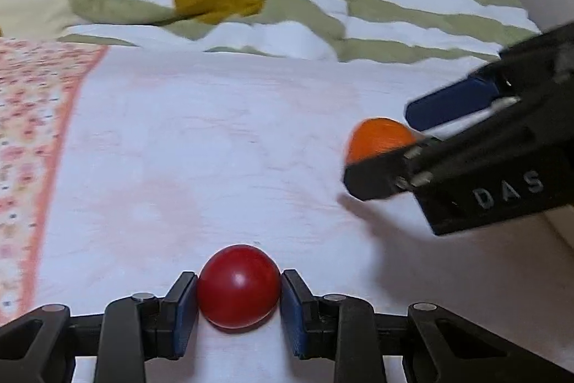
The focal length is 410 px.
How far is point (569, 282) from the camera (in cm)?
18.1
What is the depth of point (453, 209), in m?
0.111
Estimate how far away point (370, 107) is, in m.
0.239
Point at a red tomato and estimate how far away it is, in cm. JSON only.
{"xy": [238, 285], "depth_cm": 14.2}
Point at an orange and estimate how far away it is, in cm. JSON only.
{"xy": [376, 136], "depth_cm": 19.0}
